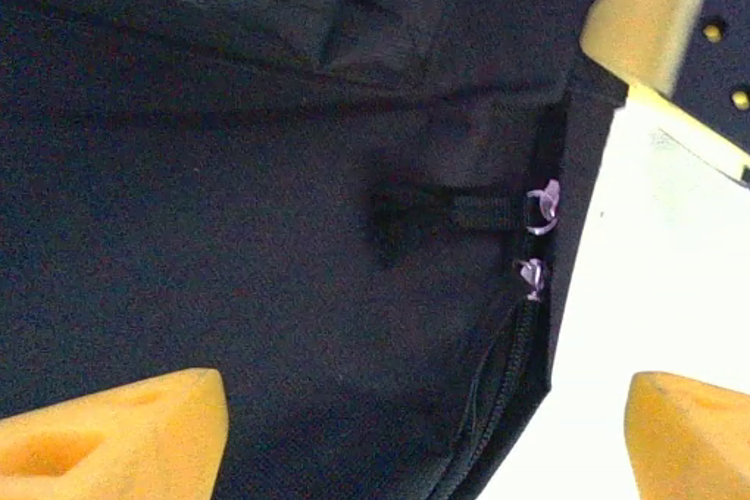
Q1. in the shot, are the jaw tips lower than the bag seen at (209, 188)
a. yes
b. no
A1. a

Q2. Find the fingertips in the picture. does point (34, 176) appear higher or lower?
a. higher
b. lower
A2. a

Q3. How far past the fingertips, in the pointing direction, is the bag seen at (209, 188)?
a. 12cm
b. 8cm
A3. b

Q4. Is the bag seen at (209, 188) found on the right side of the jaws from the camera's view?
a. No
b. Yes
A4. a

